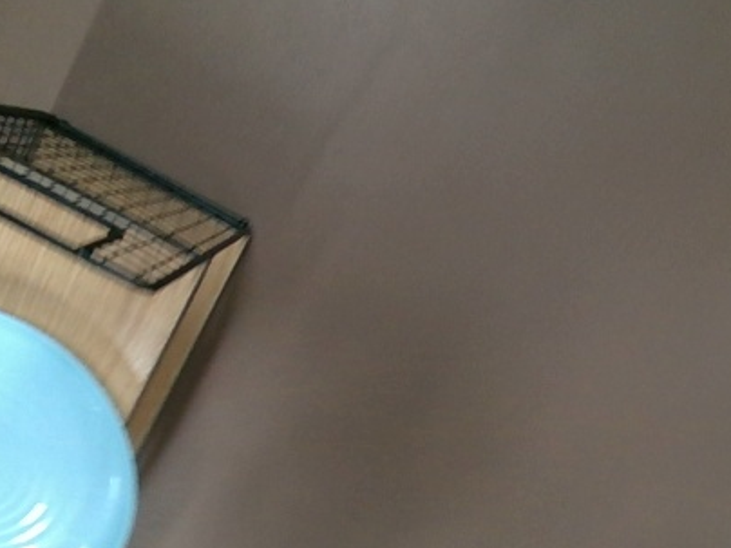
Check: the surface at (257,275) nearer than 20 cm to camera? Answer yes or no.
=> no
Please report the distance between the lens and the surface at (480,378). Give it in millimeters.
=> 530 mm
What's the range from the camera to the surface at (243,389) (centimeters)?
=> 53.2 cm
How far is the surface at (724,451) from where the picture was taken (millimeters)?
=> 540 mm
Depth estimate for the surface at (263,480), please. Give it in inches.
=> 21.5 in
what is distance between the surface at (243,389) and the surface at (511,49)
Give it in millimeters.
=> 312 mm
